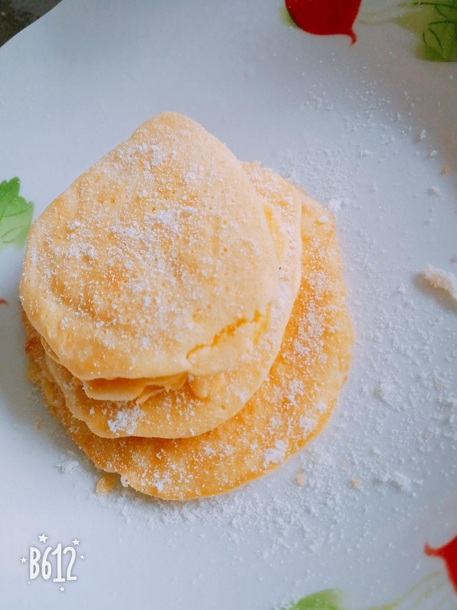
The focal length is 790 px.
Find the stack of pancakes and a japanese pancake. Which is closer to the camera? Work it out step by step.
Stack of pancakes: at (185, 314), depth: about 21.7 cm
Japanese pancake: at (261, 414), depth: about 24.0 cm
Comparison: 21.7 < 24.0
Closer to the camera: stack of pancakes
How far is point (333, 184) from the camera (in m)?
0.271
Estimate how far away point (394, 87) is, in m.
0.270
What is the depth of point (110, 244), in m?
0.231
